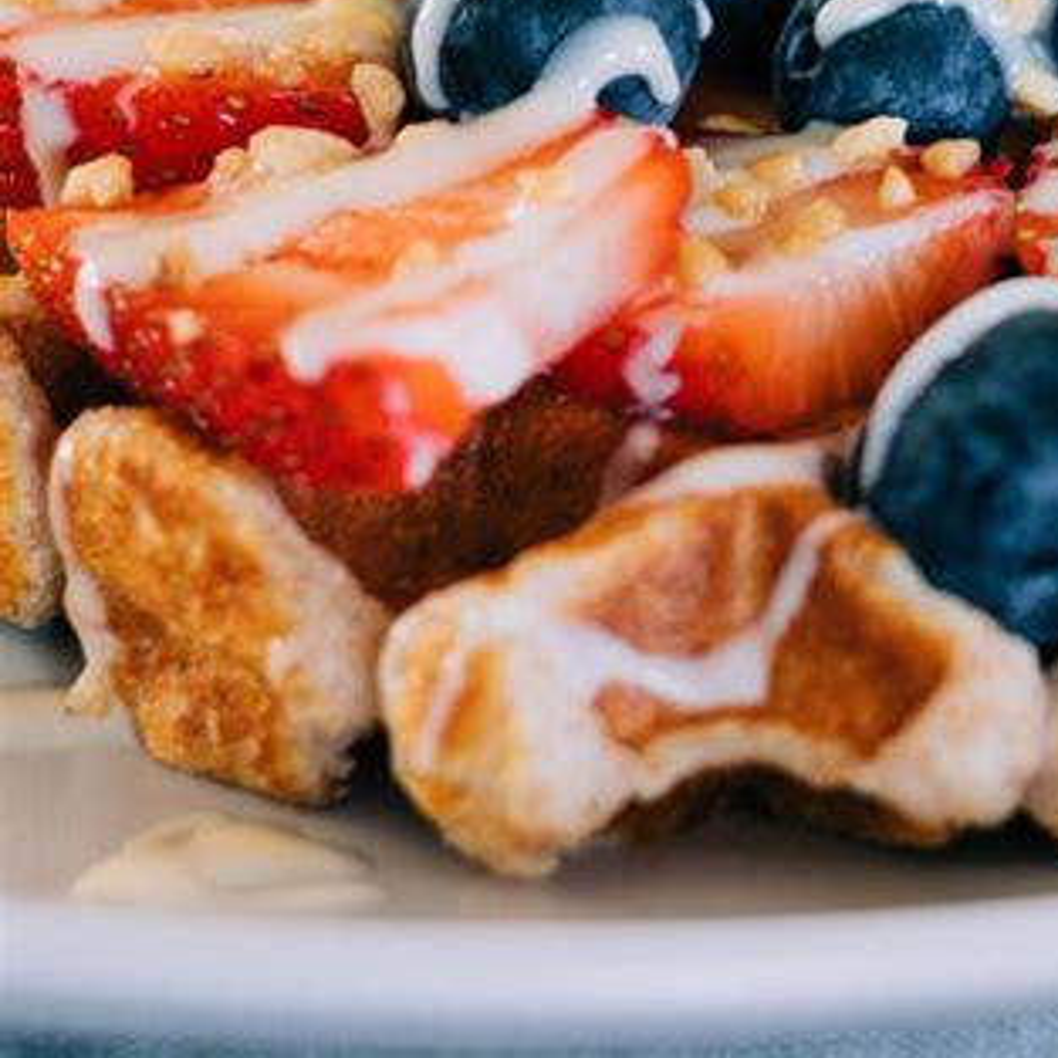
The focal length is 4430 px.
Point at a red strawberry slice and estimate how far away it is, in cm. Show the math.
Location: (799, 285)
Endpoints: (586, 397), (998, 177)
Size in pixels = sqrt((998 - 586)**2 + (397 - 177)**2) = 467 px
Physical size ~ 2.3 cm
Distance from the camera = focal length * physical size / size in pixels = 4430 * 2.3 / 467 = 21.8 cm
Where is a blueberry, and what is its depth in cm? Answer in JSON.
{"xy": [1036, 458], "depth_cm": 20.4}
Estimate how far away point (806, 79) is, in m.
0.232
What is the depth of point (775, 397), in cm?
22.0
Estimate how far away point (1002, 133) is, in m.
0.236
